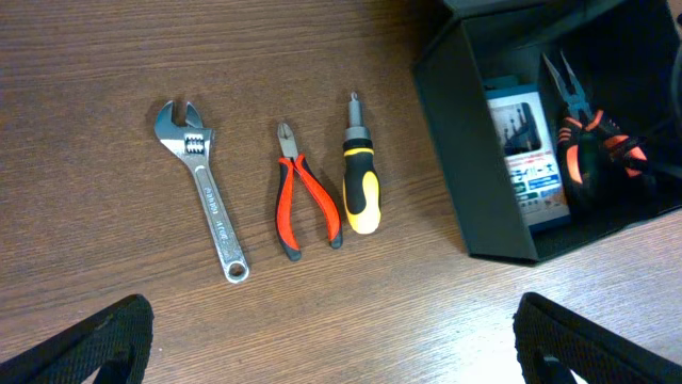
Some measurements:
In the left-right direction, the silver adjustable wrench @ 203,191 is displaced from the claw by 10.7 cm to the left.
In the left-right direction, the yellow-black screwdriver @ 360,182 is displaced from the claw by 1.5 cm to the right.
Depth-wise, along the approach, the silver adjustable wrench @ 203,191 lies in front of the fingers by 17.0 cm.
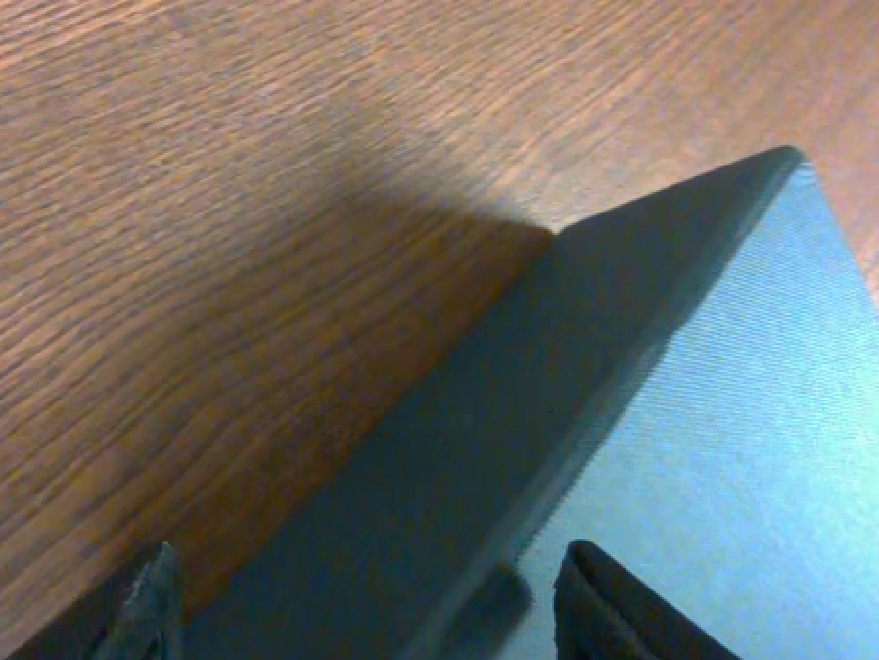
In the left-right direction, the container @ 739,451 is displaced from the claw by 7.6 cm to the right.
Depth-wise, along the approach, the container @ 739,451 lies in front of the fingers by 4.1 cm.
